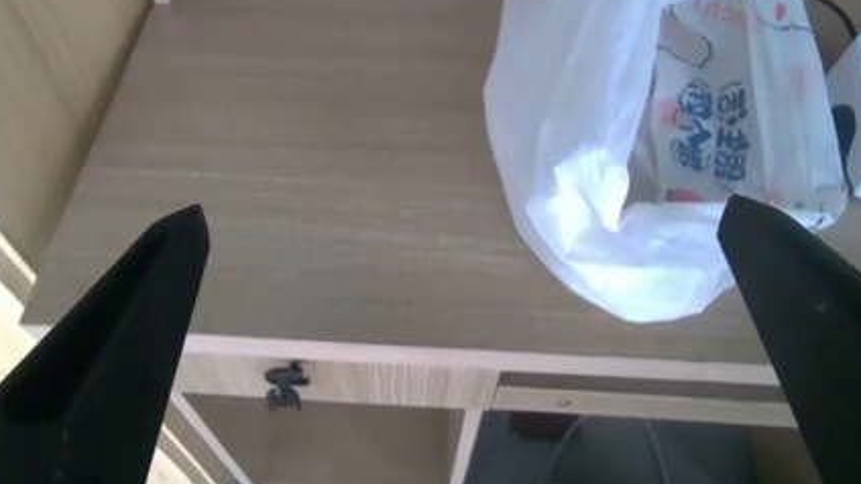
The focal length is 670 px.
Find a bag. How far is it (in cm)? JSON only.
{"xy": [617, 116], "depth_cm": 35.5}
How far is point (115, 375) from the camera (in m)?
0.091
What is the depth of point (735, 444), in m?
1.110
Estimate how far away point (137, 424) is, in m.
0.099
